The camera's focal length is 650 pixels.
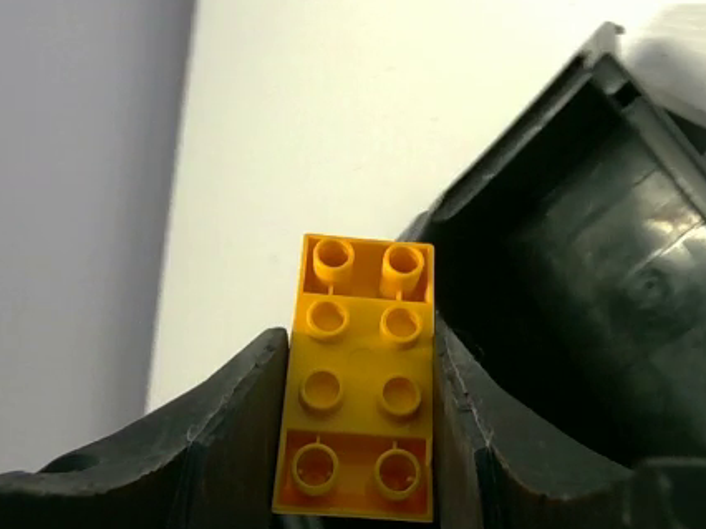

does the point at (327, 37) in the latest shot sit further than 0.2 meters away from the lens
Yes.
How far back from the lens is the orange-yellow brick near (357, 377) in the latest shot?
It's about 0.142 meters away.
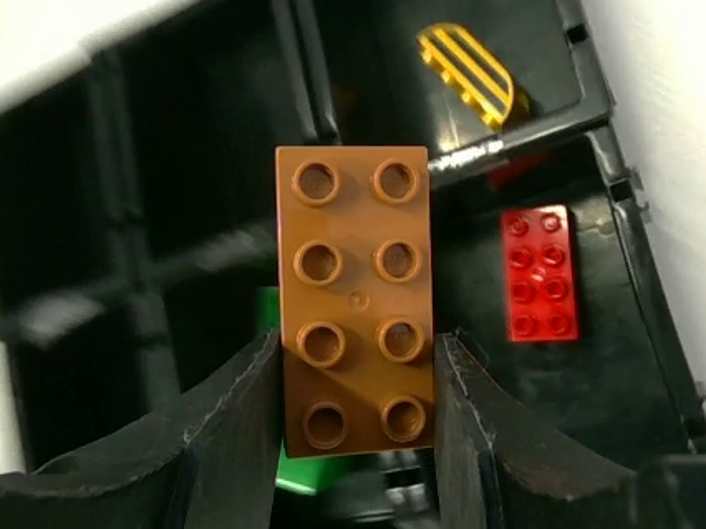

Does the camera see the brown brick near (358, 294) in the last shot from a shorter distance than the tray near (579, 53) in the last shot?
Yes.
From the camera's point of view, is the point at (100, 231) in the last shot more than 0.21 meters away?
Yes.
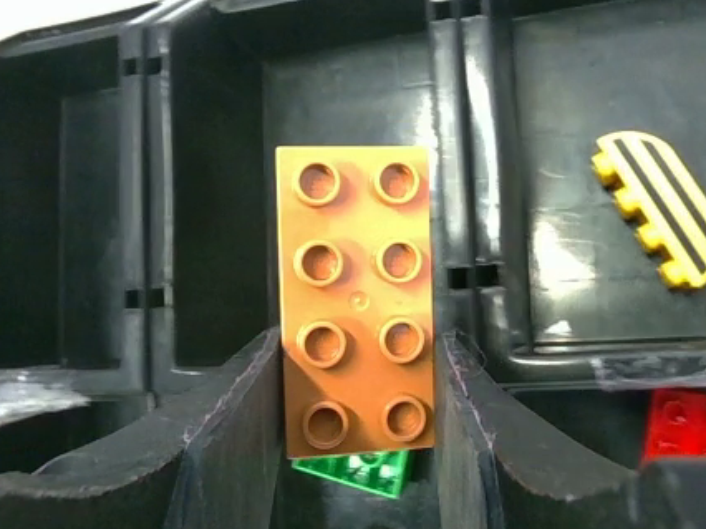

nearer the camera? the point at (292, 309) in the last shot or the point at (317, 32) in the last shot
The point at (292, 309) in the last shot.
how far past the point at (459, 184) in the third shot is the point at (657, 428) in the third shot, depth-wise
Around 0.033 meters, I think.
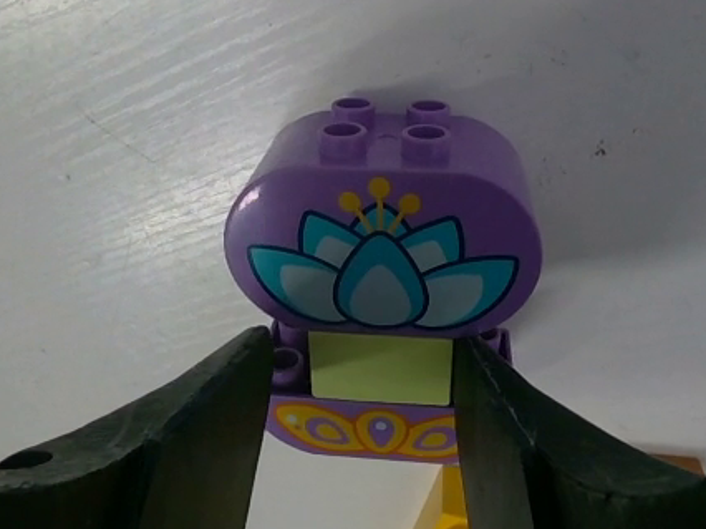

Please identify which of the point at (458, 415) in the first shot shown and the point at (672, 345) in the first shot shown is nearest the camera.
The point at (458, 415) in the first shot shown.
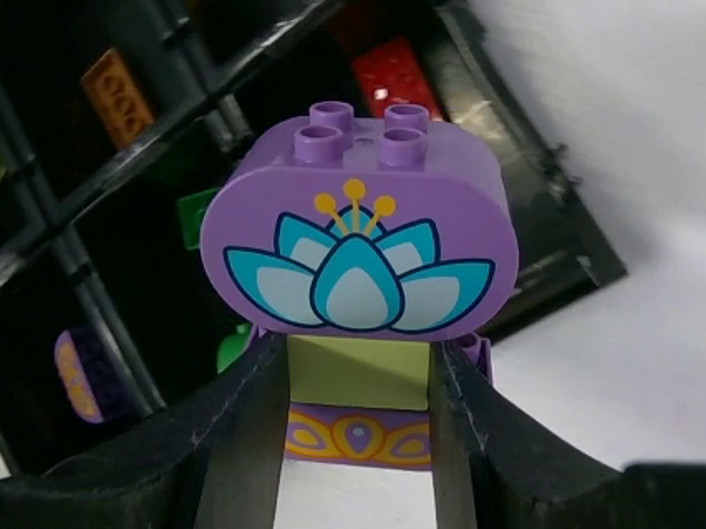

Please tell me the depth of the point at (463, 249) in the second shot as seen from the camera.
0.342 meters or so.
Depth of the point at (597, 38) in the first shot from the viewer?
Estimated at 0.243 meters.
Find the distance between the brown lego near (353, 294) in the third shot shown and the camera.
That's 0.133 meters.
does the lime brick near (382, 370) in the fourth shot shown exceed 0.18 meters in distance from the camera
No.
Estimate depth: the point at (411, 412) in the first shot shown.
Somewhere near 0.136 meters.
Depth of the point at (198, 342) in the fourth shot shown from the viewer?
0.185 meters.
